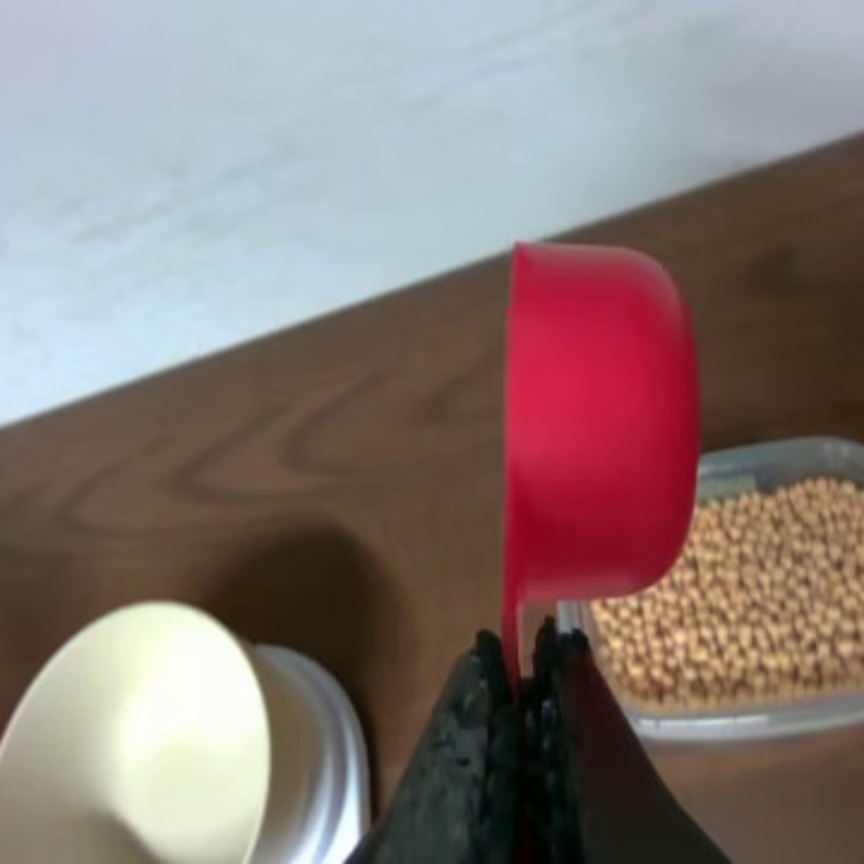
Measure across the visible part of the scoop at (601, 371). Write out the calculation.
Real span ~ 4.7 cm
Edges: (599, 597), (603, 249)
Apparent span = sqrt((603 - 599)**2 + (597 - 249)**2) = 348 px
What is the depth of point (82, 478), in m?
0.600
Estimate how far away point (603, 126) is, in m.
0.457
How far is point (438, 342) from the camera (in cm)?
53.3
